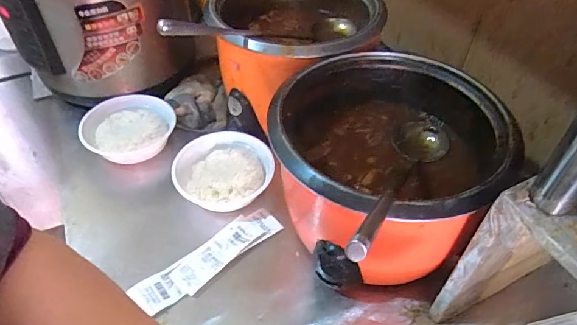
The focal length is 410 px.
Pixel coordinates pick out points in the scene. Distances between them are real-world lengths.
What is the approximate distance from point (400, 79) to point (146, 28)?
16.53 inches

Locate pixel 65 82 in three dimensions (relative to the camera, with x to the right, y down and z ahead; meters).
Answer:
(-0.390, -0.140, 0.716)

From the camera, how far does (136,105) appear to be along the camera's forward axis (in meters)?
0.740

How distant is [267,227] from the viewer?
2.047ft

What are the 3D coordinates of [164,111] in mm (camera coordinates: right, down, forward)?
(-222, -92, 734)

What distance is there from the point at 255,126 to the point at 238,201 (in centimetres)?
13.0

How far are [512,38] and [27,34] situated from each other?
2.554ft

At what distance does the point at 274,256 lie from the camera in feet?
1.970

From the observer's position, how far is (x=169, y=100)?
0.740m

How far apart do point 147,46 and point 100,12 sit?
93mm

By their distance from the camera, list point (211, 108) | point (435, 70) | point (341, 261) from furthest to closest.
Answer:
point (211, 108)
point (435, 70)
point (341, 261)

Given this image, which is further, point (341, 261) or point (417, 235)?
point (341, 261)

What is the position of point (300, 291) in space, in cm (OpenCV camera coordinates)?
(1.7, 18.0, 57.1)

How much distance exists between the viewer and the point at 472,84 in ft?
1.654

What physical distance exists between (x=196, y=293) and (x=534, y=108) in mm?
577

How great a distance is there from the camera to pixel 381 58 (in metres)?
0.557

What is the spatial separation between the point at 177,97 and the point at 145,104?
0.061m

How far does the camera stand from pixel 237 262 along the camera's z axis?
59.1cm

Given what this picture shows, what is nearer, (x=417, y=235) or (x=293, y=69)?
(x=417, y=235)

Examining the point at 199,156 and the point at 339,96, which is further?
the point at 199,156

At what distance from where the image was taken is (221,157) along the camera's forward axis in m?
0.675

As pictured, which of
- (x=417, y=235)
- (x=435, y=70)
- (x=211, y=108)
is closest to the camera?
(x=417, y=235)

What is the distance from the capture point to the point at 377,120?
578mm
